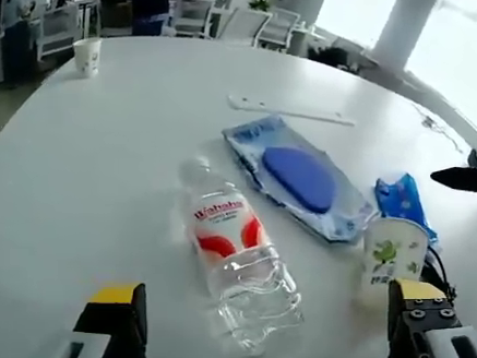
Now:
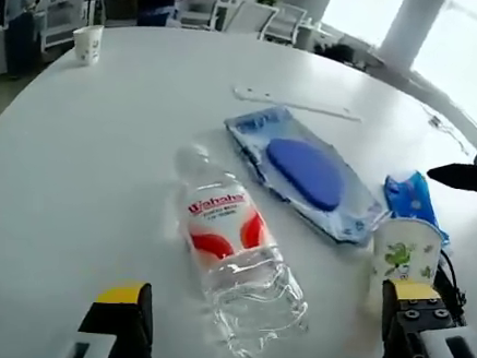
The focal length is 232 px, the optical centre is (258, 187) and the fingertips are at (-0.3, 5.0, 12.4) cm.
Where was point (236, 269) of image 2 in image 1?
[237, 266]
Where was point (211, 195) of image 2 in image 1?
[213, 202]
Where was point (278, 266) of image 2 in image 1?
[275, 263]
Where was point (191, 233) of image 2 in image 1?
[198, 236]
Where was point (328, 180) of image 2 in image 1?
[320, 184]
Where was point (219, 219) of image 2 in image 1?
[222, 223]
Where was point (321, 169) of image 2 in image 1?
[314, 174]
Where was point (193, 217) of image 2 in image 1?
[199, 222]
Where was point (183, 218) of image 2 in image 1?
[190, 223]
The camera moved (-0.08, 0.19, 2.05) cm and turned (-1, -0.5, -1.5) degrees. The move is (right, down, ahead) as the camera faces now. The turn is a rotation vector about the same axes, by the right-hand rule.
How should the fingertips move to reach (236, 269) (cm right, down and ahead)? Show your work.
Match in image 1: (237, 266)
Lens distortion: small
With the camera's turn undone = (237, 266) rotated by (1, 0.5, 1.5) degrees = (237, 261)
Shift in y = 261 - 269 = -8 px, too small to triangulate
Depth by eye ≈ 12.3 cm
Right of the camera ≈ -1.2 cm
Down from the camera ≈ 4.6 cm
From the fingertips = (right, down, depth) - fingertips = (-1.2, 4.6, 12.3) - (-0.3, 5.0, 12.4) = (-0.9, -0.4, -0.1) cm
If I closed now, would that point be between the fingertips? yes
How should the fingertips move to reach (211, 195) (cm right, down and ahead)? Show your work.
Match in image 1: (213, 202)
Lens distortion: small
With the camera's turn undone = (213, 202) rotated by (1, 0.5, 1.5) degrees = (215, 197)
Shift in x = 215 - 211 = 4 px, too small to triangulate
Depth by eye ≈ 14.7 cm
Right of the camera ≈ -3.1 cm
Down from the camera ≈ 0.6 cm
From the fingertips = (right, down, depth) - fingertips = (-3.1, 0.6, 14.7) - (-0.3, 5.0, 12.4) = (-2.8, -4.4, 2.3) cm
If I closed now, would that point be between the fingertips? no
